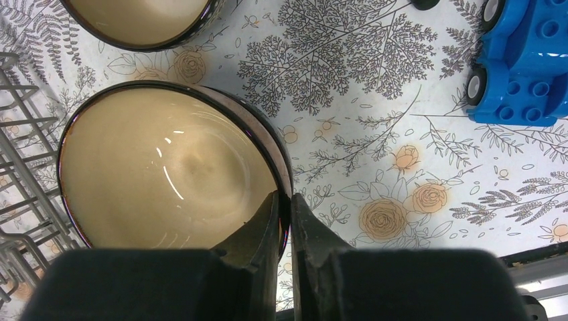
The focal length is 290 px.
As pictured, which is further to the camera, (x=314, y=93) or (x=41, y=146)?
(x=41, y=146)

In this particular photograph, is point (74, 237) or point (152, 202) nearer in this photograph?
point (152, 202)

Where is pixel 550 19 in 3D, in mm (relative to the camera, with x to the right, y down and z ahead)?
(144, -79, 157)

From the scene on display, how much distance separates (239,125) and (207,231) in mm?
99

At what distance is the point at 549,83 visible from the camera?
0.597 feet

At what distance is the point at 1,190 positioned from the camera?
0.292 meters

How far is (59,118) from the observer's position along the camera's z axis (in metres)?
0.261

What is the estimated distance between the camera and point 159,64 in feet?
0.770

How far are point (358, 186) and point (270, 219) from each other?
0.492 ft

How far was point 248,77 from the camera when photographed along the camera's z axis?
0.746 ft

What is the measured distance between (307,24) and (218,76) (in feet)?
0.259

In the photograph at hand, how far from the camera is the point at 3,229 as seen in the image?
1.010 feet

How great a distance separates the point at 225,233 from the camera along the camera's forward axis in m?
0.196

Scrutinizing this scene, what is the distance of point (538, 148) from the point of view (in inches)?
8.33

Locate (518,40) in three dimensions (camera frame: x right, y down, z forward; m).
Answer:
(0.136, -0.073, 0.168)

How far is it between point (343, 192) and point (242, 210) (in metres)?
0.091

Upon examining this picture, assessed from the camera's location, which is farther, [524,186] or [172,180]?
[524,186]
